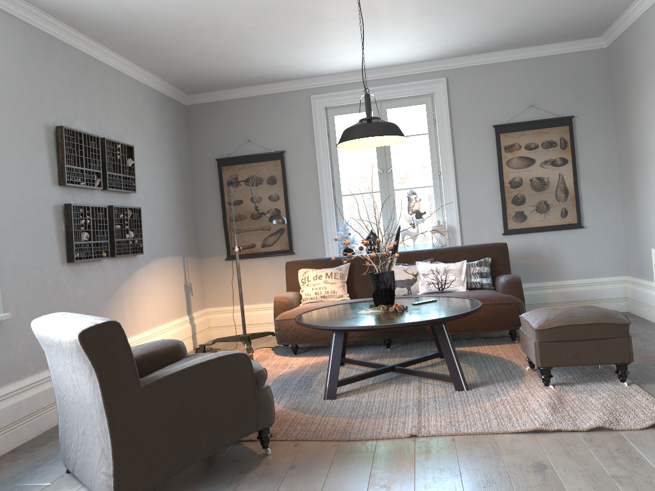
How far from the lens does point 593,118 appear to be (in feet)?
18.7

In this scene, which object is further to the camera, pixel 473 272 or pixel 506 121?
pixel 506 121

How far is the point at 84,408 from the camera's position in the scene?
243 centimetres

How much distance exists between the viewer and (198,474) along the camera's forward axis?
2.63 metres

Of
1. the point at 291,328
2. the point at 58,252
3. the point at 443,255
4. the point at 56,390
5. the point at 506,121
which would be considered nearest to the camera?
the point at 56,390

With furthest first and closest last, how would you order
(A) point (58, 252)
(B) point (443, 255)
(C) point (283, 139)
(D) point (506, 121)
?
(C) point (283, 139), (D) point (506, 121), (B) point (443, 255), (A) point (58, 252)

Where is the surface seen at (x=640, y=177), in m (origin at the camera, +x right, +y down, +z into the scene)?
(2.84, -0.58, 5.15)

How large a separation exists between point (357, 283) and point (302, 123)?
1.92 metres

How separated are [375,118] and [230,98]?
2856 mm

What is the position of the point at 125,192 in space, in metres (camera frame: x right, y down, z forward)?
(-1.70, -0.42, 4.78)

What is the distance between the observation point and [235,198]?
6.27 meters

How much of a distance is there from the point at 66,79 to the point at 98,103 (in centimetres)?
42

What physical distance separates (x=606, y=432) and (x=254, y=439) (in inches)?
68.2

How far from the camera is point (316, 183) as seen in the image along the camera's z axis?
6.16 meters

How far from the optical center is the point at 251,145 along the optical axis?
627 cm

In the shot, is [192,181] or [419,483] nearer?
[419,483]

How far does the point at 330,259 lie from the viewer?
18.3 ft

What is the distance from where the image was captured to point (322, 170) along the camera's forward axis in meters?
6.13

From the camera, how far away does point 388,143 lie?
4160mm

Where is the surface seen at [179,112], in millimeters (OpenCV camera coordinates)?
(-1614, -1413, 6181)

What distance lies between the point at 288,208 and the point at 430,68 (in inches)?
82.8

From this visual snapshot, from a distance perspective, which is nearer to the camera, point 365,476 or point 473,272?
point 365,476

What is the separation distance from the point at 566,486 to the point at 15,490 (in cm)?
243
